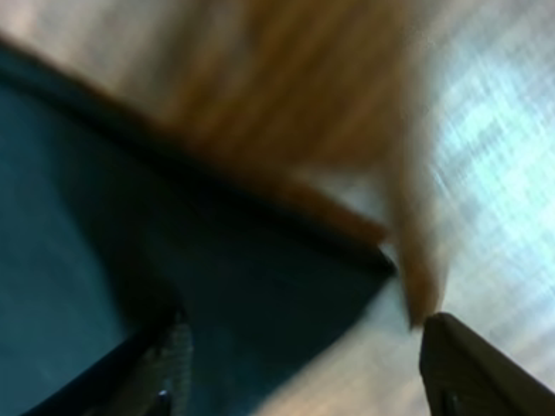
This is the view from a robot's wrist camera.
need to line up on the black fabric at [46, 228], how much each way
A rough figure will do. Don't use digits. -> Left by five centimetres, up by three centimetres.
